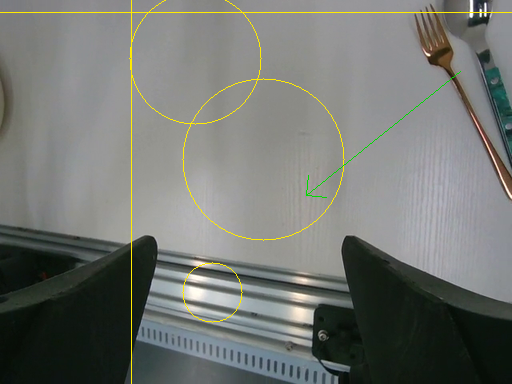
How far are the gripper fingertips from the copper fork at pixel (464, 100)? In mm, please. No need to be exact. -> about 294 mm
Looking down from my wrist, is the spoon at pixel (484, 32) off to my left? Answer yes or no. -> no
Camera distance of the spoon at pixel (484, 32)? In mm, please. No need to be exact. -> about 302 mm
